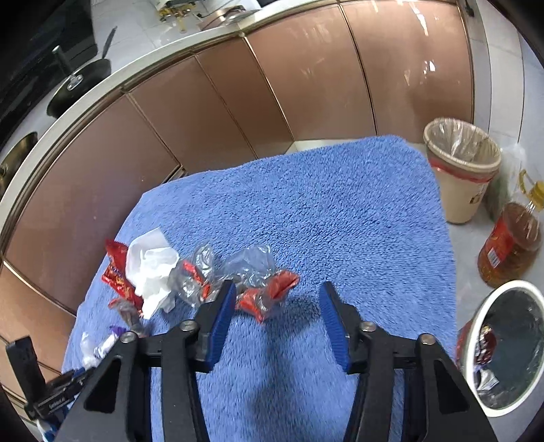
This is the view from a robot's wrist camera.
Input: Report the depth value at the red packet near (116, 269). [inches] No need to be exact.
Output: 8in
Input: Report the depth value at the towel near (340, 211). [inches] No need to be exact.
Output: 7in
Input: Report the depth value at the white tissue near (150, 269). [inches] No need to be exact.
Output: 6in
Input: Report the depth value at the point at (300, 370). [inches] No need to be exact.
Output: 5in
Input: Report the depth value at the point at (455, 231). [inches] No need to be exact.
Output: 21in
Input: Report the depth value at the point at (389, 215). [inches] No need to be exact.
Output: 6in
